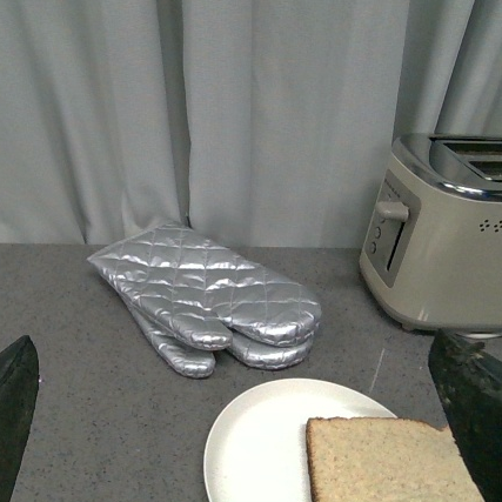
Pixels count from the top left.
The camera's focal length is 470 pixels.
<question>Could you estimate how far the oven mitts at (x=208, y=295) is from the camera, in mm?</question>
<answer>545 millimeters.</answer>
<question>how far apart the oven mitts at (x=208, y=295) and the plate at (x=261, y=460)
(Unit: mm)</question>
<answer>198 millimeters.</answer>
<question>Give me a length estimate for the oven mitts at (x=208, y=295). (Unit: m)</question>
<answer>0.281 meters.</answer>
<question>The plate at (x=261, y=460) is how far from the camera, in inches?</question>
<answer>15.7 inches.</answer>
